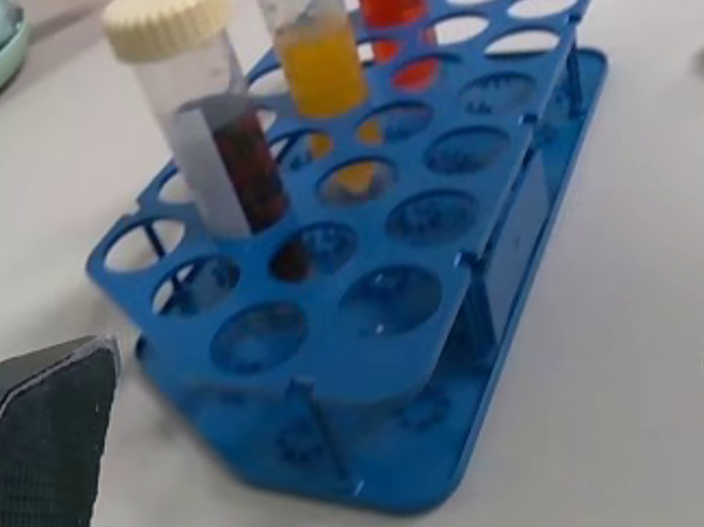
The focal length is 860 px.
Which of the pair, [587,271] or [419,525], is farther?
[587,271]

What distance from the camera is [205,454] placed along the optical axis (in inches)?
10.19

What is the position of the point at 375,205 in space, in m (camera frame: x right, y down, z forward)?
(0.007, -0.017, 0.259)

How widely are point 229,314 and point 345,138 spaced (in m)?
0.087

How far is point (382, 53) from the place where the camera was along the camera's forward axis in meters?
0.360

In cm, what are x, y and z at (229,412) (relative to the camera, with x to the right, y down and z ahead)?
(-3.7, 4.6, 26.3)

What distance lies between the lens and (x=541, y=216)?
289 millimetres

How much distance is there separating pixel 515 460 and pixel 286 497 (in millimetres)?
63

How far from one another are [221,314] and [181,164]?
0.048 m

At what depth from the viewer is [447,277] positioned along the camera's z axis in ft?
0.737

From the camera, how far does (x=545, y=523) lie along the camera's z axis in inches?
8.30

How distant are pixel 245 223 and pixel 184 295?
31 mm

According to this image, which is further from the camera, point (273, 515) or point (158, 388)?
point (158, 388)

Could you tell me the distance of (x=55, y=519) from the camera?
3.13 inches

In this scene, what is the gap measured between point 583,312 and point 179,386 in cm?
12.9

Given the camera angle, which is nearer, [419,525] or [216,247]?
[419,525]

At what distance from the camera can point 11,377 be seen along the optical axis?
0.079m

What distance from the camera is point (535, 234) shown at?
0.926 ft

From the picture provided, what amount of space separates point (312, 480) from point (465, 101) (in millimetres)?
142

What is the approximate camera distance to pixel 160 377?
288 millimetres

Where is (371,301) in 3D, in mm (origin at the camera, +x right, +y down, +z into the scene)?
(5, 11, 234)
